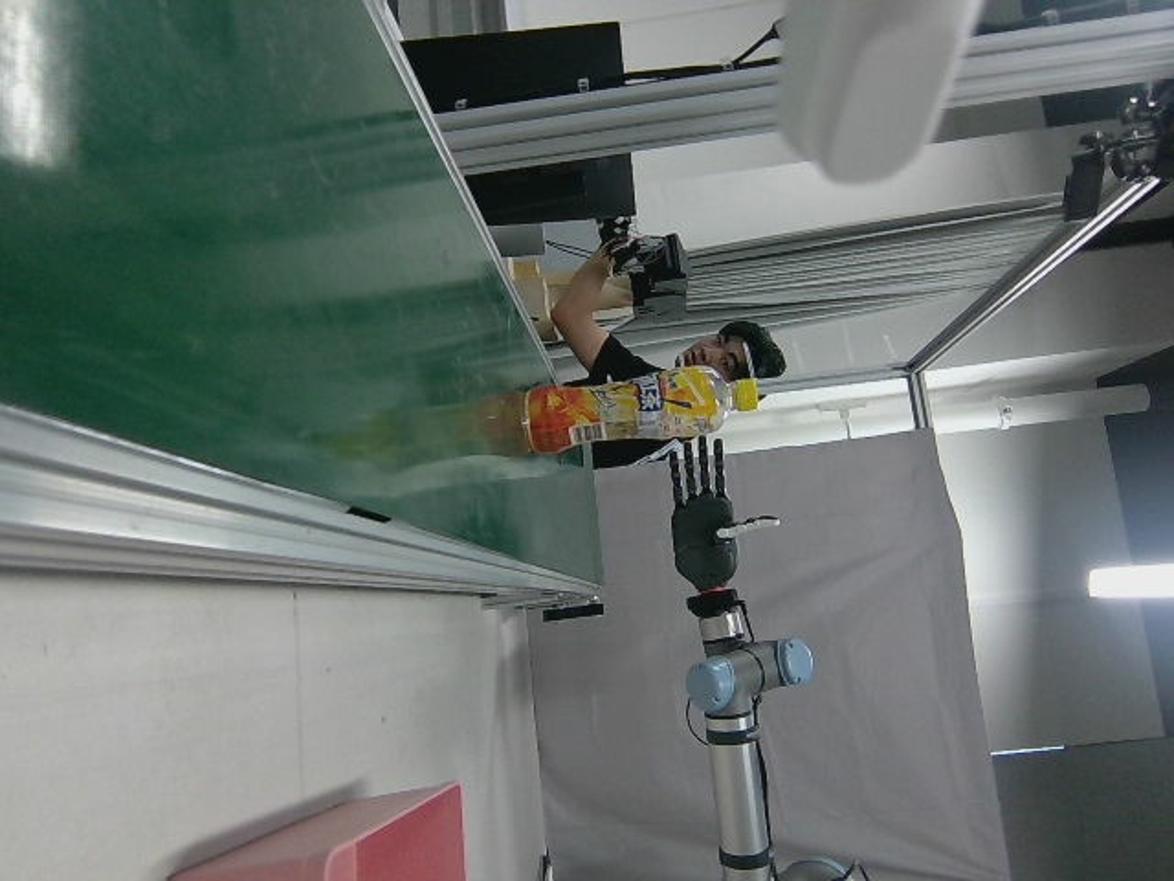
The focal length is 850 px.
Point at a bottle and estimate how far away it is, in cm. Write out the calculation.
Location: (683, 402)
Endpoints: (637, 377), (643, 437)
Size in pixels = √((643 - 637)² + (437 - 377)²) = 60 px
True size ≈ 6.1 cm
Depth = focal length × true size / size in pixels = 850 × 6.1 / 60 = 86.4 cm
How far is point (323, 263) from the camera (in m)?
0.30
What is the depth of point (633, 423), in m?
0.84
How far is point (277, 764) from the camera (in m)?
0.66
